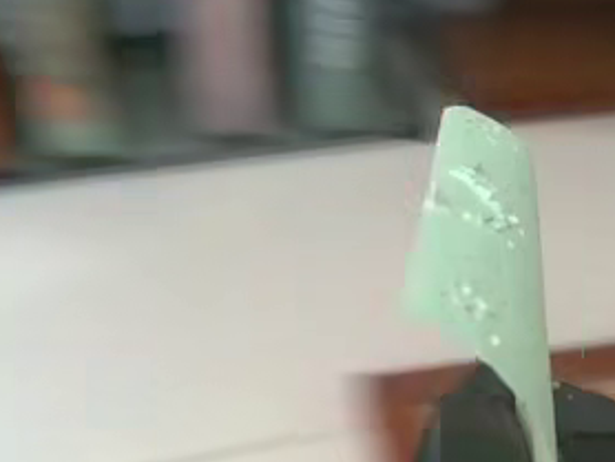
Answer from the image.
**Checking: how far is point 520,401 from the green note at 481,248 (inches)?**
about 0.8 in

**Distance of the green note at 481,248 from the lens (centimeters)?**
about 9.0 cm

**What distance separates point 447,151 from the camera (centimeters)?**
about 11.1 cm

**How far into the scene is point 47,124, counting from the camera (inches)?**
about 19.6 in

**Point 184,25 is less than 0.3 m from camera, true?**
no

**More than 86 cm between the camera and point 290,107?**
no

